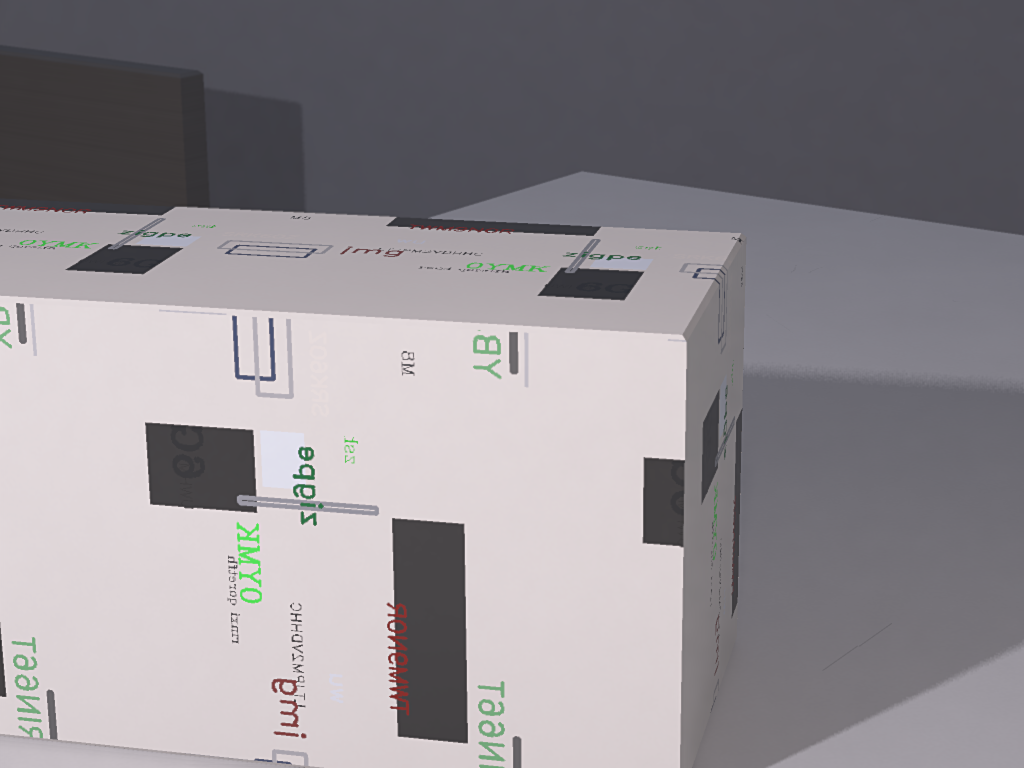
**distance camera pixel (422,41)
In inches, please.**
121.8 inches

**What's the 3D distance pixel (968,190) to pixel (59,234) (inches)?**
109.3 inches

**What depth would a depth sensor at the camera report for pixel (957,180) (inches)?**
120.3 inches

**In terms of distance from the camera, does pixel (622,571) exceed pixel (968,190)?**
No

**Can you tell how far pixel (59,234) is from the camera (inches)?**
15.2 inches

